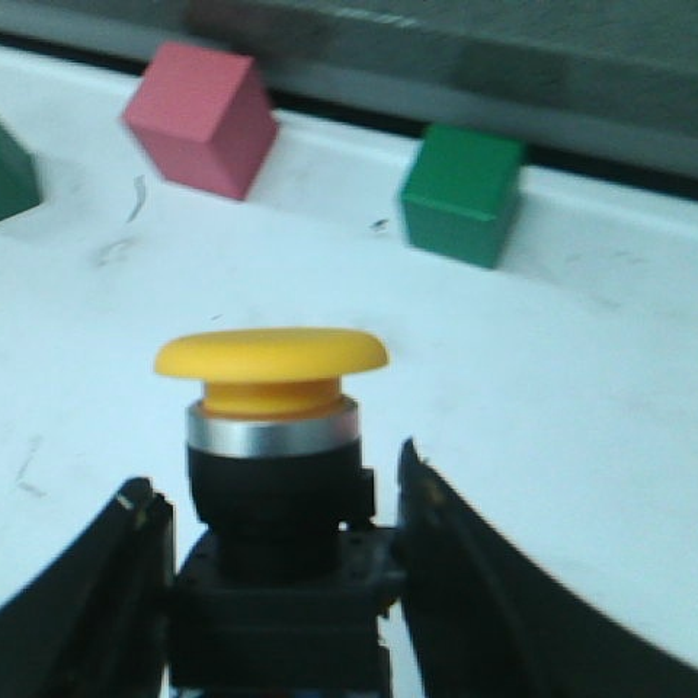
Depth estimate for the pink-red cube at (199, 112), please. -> Roughly 383 mm.
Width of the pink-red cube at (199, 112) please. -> Around 85 mm across.
